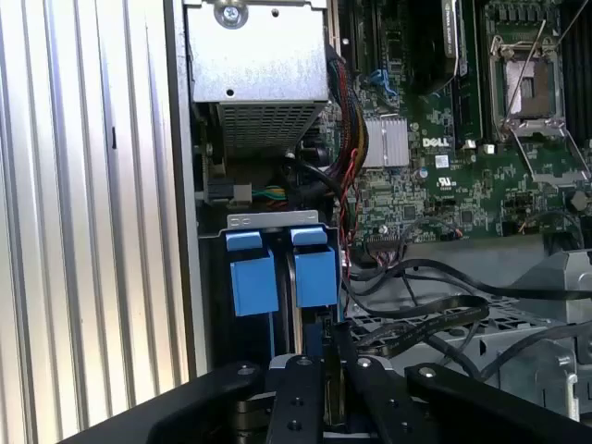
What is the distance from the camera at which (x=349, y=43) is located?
0.319 m

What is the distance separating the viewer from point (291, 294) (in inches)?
7.24

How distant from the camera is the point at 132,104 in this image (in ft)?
1.029

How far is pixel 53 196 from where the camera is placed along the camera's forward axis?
299 mm

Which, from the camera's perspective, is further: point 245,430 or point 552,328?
point 552,328

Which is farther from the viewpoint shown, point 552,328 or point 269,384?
point 552,328

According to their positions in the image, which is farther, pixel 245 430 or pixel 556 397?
pixel 556 397

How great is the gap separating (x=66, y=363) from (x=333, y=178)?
0.868ft

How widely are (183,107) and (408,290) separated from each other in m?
0.265

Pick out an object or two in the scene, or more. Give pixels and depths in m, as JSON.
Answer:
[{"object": "motherboard", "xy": [444, 176], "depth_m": 0.340}]

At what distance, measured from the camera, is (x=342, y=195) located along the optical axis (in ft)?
0.825

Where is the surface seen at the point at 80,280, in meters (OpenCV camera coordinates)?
(-0.179, 0.045, 0.302)

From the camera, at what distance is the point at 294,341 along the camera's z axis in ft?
0.611

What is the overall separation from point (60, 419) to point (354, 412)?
31.0cm

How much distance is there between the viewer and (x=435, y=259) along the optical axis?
351 millimetres

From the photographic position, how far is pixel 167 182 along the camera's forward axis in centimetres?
31.9

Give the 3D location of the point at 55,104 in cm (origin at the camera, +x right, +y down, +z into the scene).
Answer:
(-19.9, -10.1, 30.0)

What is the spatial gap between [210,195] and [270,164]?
0.123m
